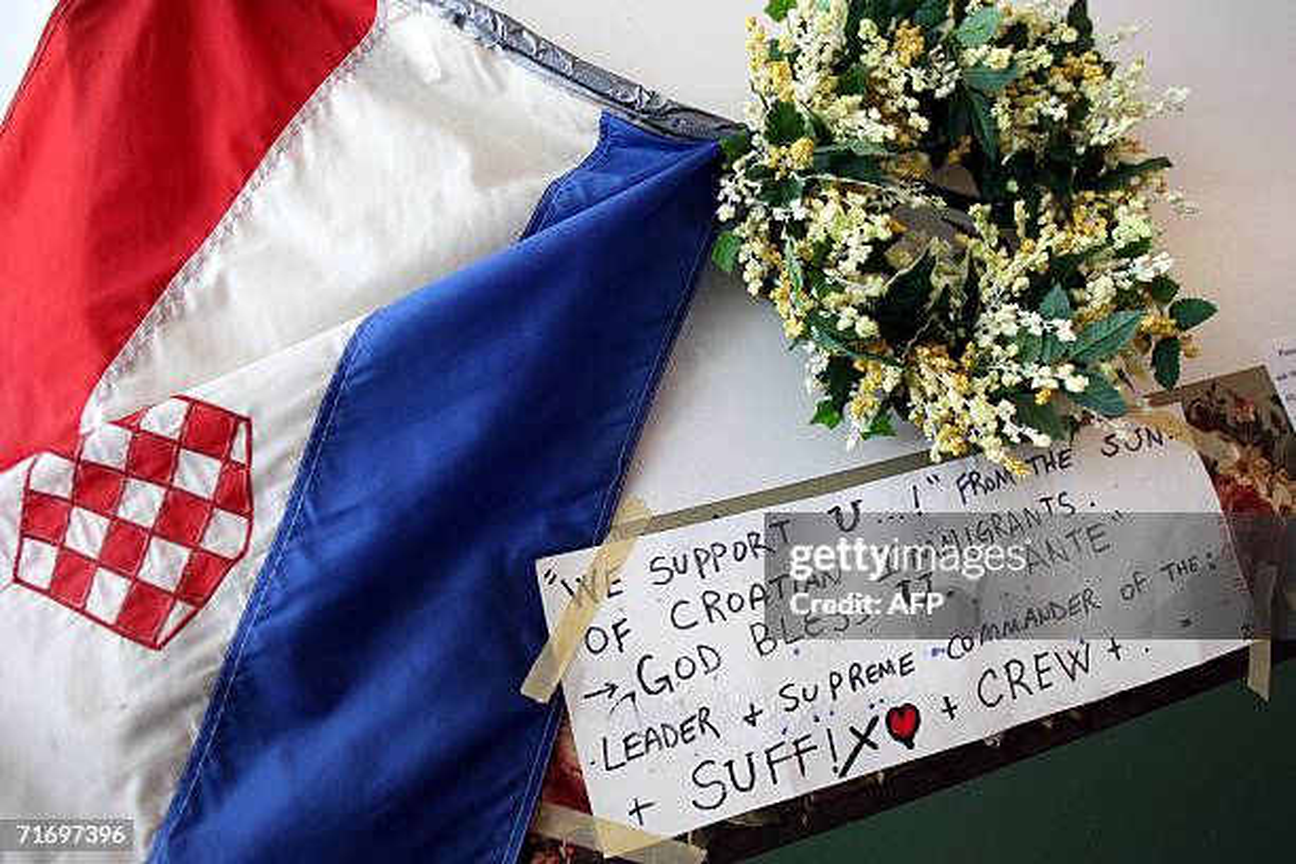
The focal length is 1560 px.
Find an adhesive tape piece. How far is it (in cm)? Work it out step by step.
Location: (585, 600)
Edges: (532, 697), (642, 500)
Size in pixels = sqrt((642 - 532)^2 + (697 - 500)^2) = 226 px
True size: about 14.3 cm
Distance from the camera = focal length * true size / size in pixels = 1560 * 14.3 / 226 = 98.7 cm
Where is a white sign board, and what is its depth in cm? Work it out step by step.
Location: (829, 702)
Edges: (574, 733), (1216, 511)
Size in pixels = sqrt((1216 - 574)^2 + (733 - 511)^2) = 679 px
True size: about 43.7 cm
Distance from the camera = focal length * true size / size in pixels = 1560 * 43.7 / 679 = 100.4 cm
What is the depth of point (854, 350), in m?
1.00
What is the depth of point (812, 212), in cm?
98.9
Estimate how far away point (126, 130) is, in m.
1.02
